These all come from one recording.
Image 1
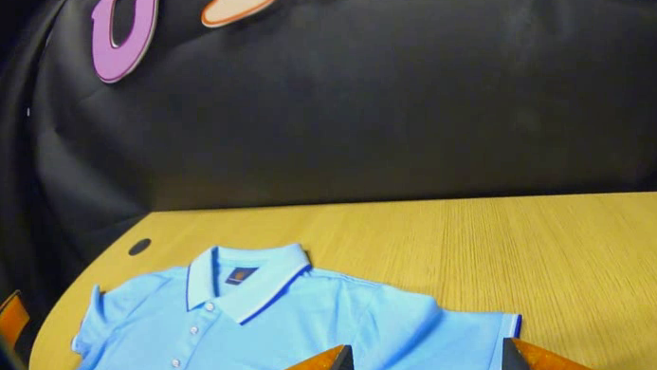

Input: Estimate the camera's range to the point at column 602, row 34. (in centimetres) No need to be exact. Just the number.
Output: 22
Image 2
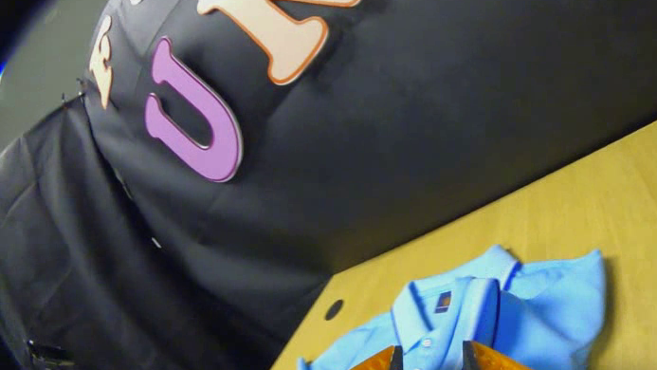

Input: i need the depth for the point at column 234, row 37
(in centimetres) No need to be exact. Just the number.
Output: 42
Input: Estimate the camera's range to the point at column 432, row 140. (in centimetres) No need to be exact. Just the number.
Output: 37
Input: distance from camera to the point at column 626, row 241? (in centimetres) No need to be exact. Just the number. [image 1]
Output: 21
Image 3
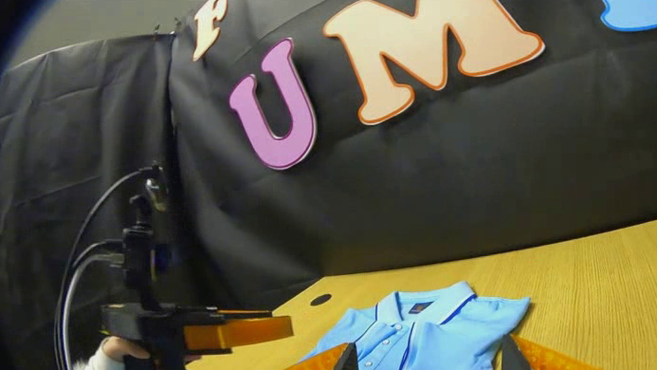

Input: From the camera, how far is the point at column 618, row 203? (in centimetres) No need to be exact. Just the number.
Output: 32
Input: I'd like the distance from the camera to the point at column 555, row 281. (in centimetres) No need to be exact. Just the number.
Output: 30
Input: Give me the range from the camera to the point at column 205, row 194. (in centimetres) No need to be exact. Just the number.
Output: 97
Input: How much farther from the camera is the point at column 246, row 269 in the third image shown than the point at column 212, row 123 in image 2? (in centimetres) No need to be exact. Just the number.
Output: 39
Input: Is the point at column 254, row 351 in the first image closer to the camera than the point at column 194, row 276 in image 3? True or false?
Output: True.
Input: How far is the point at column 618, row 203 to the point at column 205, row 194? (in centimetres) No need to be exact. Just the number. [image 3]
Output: 109
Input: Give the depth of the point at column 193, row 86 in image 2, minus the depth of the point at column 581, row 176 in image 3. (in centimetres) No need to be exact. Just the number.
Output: 14
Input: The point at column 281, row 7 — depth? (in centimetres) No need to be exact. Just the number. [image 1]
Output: 34
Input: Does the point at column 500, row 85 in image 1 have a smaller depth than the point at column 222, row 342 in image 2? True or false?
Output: True.
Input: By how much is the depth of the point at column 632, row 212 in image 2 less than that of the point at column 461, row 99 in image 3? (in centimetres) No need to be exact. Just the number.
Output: 30
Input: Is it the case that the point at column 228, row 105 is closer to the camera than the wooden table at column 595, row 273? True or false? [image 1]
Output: False.
